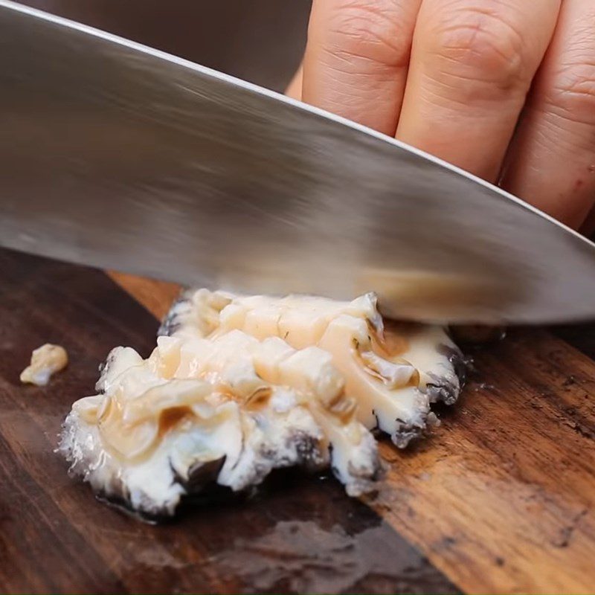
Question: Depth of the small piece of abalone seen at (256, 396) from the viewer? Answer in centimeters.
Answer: Approx. 19.2 centimeters.

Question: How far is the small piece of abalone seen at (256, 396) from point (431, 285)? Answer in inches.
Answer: Approx. 1.4 inches.

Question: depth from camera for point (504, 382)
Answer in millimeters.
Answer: Approx. 213 millimeters.

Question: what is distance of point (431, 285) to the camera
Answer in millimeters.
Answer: Approx. 210 millimeters.

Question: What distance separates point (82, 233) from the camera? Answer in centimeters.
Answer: Approx. 22.6 centimeters.

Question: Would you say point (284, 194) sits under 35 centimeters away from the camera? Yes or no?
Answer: Yes.

